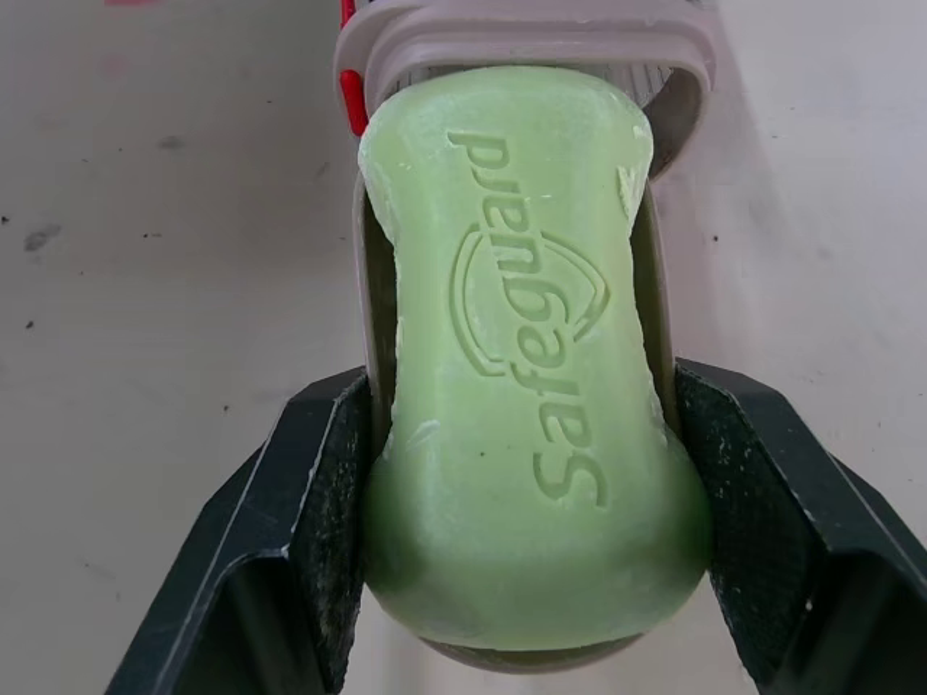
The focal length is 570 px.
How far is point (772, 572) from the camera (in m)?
0.063
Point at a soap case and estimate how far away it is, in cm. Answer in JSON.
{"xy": [648, 47], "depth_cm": 9.2}
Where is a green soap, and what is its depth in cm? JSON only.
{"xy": [536, 510], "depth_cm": 6.9}
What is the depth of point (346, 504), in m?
0.072
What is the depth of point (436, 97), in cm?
8.8
